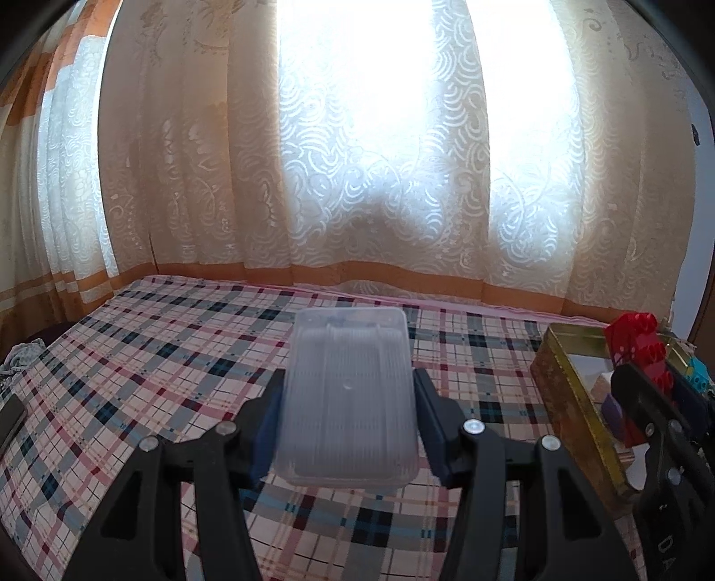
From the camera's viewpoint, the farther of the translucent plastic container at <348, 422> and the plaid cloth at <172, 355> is the plaid cloth.
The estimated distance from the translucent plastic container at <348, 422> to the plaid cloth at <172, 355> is 24.9cm.
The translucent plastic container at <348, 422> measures 5.0cm across.
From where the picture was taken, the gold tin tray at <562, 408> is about 16.2cm away.
